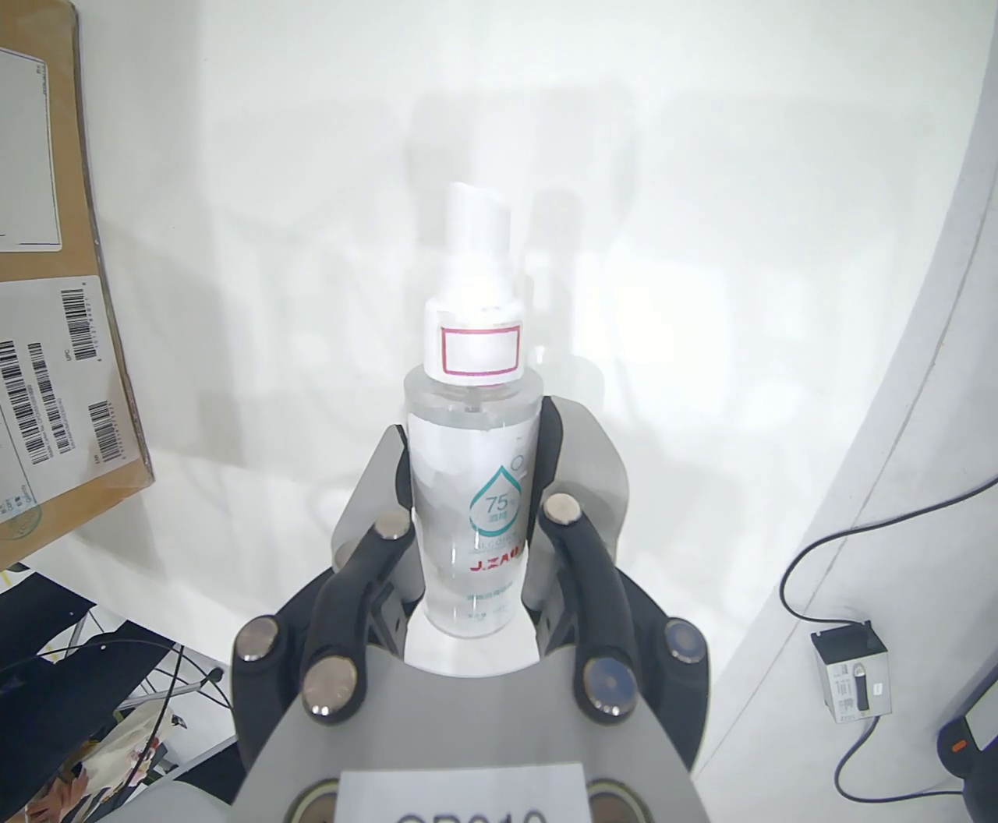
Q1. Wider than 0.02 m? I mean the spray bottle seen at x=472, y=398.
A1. yes

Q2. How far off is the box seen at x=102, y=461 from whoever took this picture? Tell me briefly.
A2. I'd say 0.181 m.

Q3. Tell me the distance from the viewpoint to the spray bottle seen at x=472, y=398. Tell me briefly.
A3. It's about 0.091 m away.

